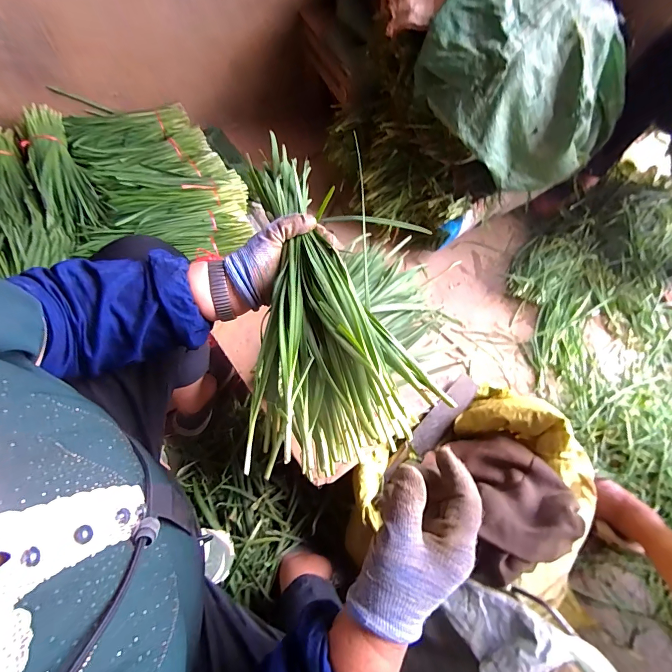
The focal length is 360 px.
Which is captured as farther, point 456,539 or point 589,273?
point 589,273

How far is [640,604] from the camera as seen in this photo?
0.800 metres

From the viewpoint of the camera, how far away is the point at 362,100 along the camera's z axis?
106.9cm

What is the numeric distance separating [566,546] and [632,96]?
1286 millimetres

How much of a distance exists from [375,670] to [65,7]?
1489 millimetres

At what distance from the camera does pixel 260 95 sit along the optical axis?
4.277 feet

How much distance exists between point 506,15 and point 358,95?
415mm

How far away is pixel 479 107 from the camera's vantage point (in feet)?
2.847

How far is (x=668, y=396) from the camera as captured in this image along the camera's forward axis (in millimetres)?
1040

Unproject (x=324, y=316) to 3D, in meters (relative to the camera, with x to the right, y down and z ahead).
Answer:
(-0.012, -0.018, 0.359)

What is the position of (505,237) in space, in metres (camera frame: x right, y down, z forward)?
(0.565, -0.325, 1.248)

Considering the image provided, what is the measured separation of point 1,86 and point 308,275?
1144 millimetres

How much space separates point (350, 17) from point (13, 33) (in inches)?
35.28

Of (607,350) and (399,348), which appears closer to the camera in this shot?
(399,348)

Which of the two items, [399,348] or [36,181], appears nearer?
[399,348]

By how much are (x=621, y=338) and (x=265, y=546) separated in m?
1.160

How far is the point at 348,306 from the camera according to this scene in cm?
35.7

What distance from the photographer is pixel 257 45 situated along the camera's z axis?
1.186 metres

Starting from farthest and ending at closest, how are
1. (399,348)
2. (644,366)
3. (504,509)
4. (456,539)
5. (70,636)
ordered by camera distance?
(644,366) → (504,509) → (399,348) → (456,539) → (70,636)

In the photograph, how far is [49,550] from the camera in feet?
0.686

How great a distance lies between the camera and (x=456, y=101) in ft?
2.909

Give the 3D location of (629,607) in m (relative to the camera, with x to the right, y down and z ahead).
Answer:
(0.633, 0.590, 0.794)

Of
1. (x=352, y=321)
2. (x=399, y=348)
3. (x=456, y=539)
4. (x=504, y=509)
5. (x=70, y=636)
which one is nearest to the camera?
(x=70, y=636)
